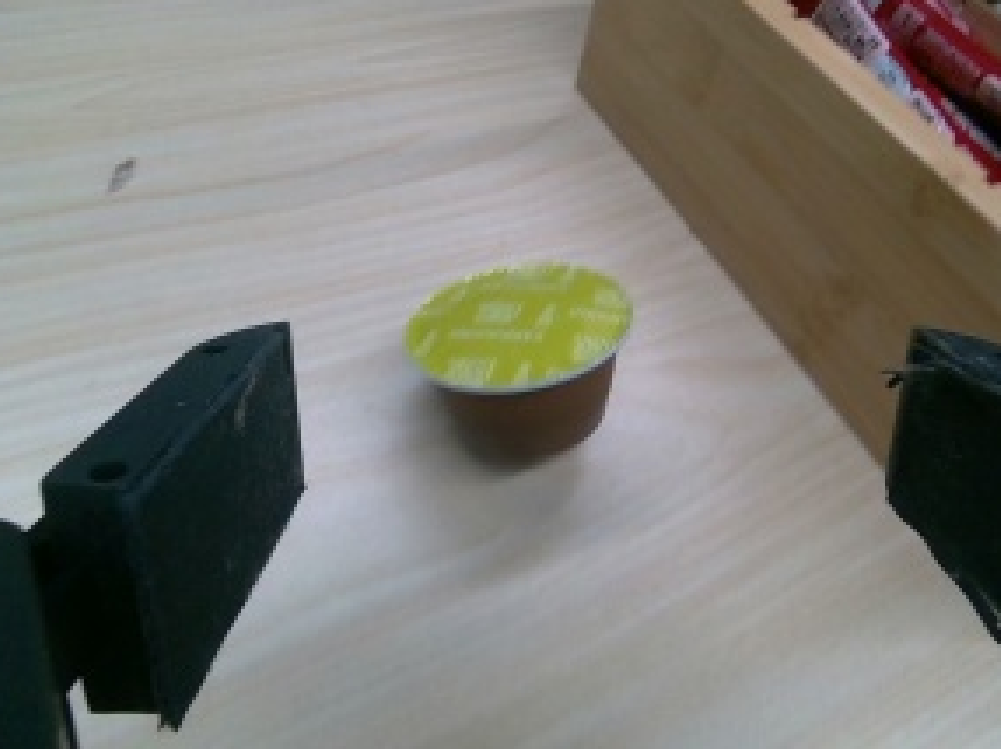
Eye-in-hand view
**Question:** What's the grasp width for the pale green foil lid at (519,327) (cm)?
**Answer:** around 5.2 cm

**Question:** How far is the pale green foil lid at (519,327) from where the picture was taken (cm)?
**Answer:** around 17.5 cm

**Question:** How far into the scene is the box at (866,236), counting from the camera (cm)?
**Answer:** around 19.1 cm

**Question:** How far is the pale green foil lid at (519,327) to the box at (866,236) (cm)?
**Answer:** around 9.1 cm

